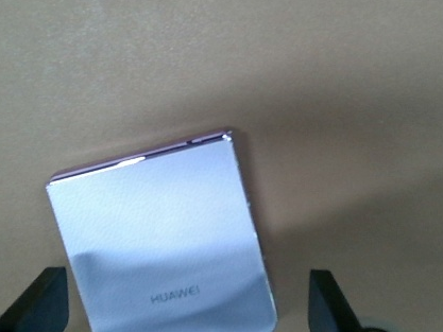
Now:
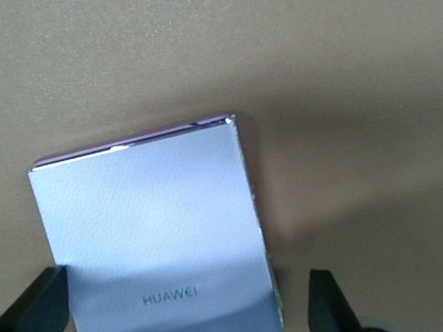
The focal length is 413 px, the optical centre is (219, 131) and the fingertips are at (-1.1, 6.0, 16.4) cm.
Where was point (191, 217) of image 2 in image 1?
[194, 224]
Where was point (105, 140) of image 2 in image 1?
[115, 155]
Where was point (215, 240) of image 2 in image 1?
[215, 244]
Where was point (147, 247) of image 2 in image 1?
[154, 251]
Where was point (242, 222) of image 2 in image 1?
[239, 227]
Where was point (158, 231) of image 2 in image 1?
[164, 236]
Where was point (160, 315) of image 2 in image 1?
[167, 312]
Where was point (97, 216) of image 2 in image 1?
[108, 224]
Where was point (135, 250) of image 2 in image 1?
[143, 254]
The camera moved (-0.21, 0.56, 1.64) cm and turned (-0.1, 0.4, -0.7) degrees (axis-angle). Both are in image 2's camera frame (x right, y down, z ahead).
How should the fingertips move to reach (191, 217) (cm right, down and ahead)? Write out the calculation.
Same point in image 1: (194, 224)
Lens distortion: small
Corrected for the turn = (194, 224) rotated by (0.1, -0.4, 0.7) degrees = (190, 223)
Shift in y = 223 - 217 = 6 px, too small to triangulate
Depth ≈ 14.6 cm
Right of the camera = (x - centre x) * depth / focal length = (191 - 219) * 14.6 / 413 = -1.0 cm
Down from the camera = (y - centre y) * depth / focal length = (217 - 131) * 14.6 / 413 = 3.0 cm
From the fingertips = (right, down, depth) - fingertips = (-1.0, 3.0, 14.6) - (-1.1, 6.0, 16.4) = (0.1, -3.0, -1.8) cm
If I closed now, would that point be between the fingertips? no
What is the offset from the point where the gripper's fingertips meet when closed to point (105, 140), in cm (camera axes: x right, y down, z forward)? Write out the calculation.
Same point in image 1: (115, 155)
Lens distortion: small
Corrected for the turn = (115, 155) rotated by (0.1, -0.4, 0.7) degrees = (112, 153)
Shift in y = 153 - 140 = 13 px
Pixels from centre = 153 - 131 = 22 px
Depth = (focal length * move down - pixels from centre * move ahead) / shift = (413 * 0.56 - 22 * 1.64) / 13 = (231.28 - 36.08) / 13 = 195.2 / 13 = 15.0 cm
Right of the camera = (x - centre x) * depth / focal length = (105 - 219) * 15.0 / 413 = -4.1 cm
Down from the camera = (y - centre y) * depth / focal length = (140 - 131) * 15.0 / 413 = 0.3 cm
From the fingertips = (right, down, depth) - fingertips = (-4.1, 0.3, 15.0) - (-1.1, 6.0, 16.4) = (-3.0, -5.7, -1.4) cm
If I closed now, would that point be between the fingertips? no
